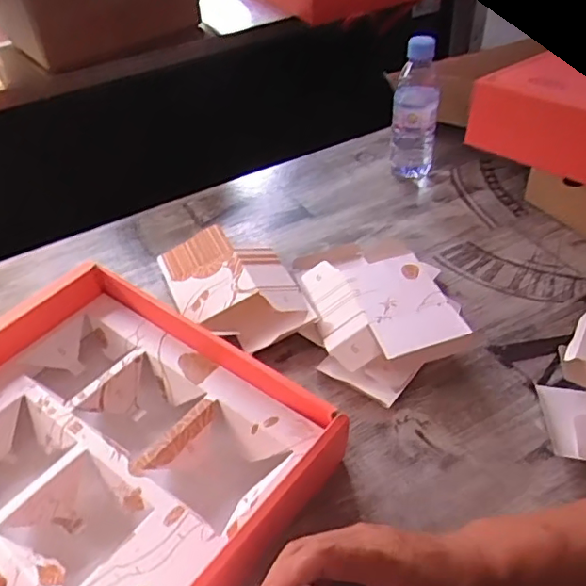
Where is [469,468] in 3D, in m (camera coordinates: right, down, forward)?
(0.150, 0.149, 0.502)

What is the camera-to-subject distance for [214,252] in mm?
678

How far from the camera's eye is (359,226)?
2.465 ft

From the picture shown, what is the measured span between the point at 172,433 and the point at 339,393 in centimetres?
16.3

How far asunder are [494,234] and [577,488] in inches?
13.16

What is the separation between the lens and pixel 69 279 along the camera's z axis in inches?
24.05

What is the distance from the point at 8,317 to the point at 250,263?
0.255 meters

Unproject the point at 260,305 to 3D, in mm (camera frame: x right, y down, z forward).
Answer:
(-34, 13, 615)

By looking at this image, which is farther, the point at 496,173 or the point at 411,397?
the point at 496,173

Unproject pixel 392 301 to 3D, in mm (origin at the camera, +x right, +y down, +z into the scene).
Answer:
(99, 8, 590)

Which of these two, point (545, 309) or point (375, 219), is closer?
point (545, 309)

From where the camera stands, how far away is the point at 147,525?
17.12 inches

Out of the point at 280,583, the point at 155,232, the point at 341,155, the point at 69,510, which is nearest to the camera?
the point at 280,583

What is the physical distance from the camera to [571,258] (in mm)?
681

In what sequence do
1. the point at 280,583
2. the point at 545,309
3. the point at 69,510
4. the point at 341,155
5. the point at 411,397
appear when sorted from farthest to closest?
the point at 341,155, the point at 545,309, the point at 411,397, the point at 69,510, the point at 280,583

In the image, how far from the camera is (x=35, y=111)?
1082 millimetres

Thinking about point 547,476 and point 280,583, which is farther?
point 547,476

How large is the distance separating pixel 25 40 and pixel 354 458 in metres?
0.895

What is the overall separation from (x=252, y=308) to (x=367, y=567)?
12.27 inches

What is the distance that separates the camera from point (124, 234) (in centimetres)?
78.4

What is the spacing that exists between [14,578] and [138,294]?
0.273m

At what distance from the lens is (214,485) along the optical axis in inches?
19.85

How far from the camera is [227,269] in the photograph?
660mm
